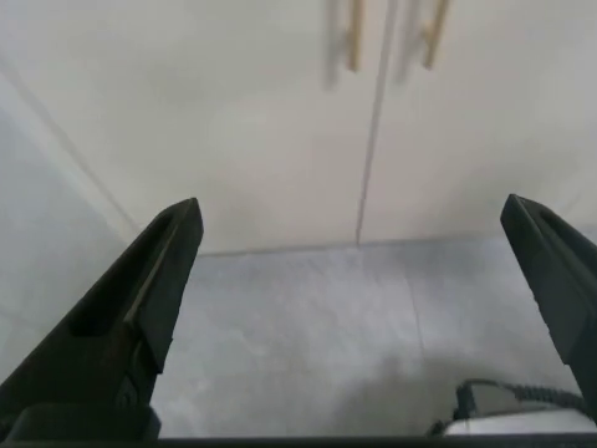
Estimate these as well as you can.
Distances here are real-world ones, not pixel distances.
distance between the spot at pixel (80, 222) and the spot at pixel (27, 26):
29.4 cm
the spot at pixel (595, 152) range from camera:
62.6 cm
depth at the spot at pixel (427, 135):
56.9 cm
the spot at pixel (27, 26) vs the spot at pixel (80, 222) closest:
The spot at pixel (27, 26)
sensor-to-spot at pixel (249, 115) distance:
51.6 cm
